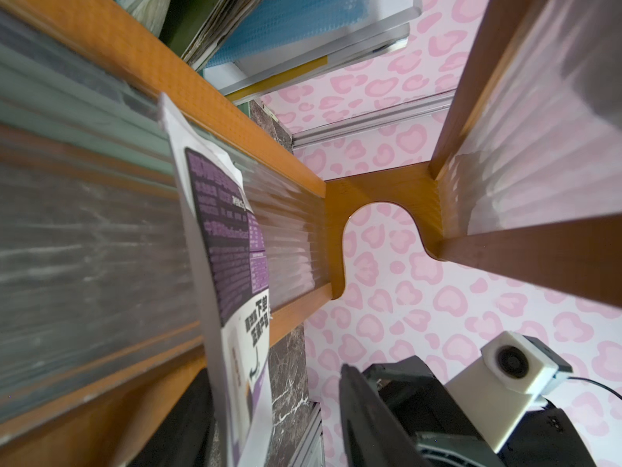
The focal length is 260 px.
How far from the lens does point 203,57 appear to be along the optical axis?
0.180 m

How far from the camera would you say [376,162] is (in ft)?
2.442

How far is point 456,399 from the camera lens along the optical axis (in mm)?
243

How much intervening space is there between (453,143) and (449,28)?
410 millimetres

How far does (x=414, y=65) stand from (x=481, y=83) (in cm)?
51.2

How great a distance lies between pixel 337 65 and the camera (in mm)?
253

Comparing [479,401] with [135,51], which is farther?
[479,401]

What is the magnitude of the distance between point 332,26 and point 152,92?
113mm

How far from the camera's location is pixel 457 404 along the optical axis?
24.1 cm

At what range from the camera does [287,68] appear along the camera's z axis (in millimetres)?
249

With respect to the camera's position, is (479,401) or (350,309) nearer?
(479,401)

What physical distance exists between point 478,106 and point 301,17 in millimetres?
113

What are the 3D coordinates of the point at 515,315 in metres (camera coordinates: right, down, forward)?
(0.455, 0.173, 0.651)

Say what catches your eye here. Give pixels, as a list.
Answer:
- pouch [239, 283]

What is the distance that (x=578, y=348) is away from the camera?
62.0 cm

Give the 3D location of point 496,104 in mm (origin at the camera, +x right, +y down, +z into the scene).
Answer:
(87, -58, 137)

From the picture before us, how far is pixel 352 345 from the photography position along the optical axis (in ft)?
2.458

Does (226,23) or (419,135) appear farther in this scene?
(419,135)
